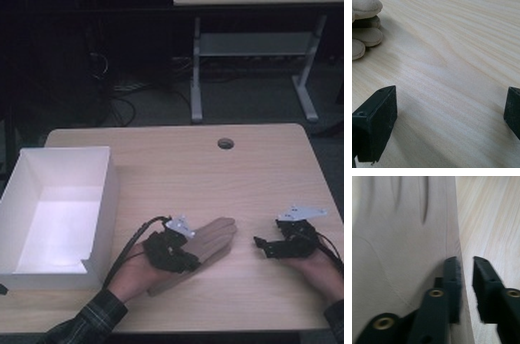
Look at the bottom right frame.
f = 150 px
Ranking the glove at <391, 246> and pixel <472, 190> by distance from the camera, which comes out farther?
pixel <472, 190>
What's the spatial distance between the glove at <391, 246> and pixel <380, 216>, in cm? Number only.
4
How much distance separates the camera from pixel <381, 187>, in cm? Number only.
16
